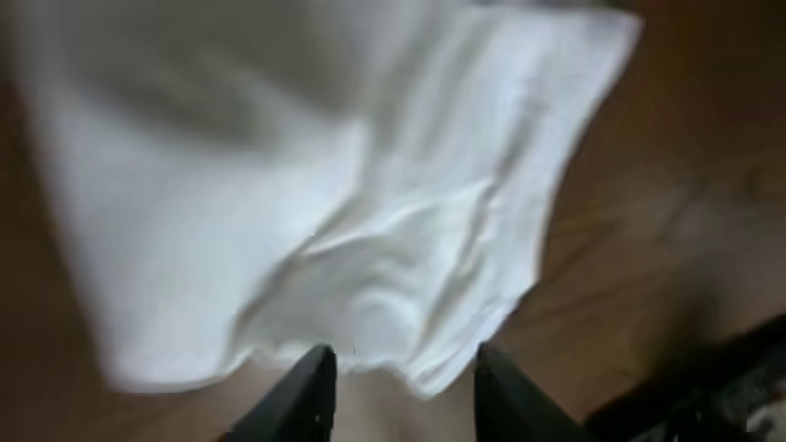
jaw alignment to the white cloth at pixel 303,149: 0.046 metres to the left and 0.017 metres up.
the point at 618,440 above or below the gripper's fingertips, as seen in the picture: Below.
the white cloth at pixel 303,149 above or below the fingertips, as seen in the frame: Above.
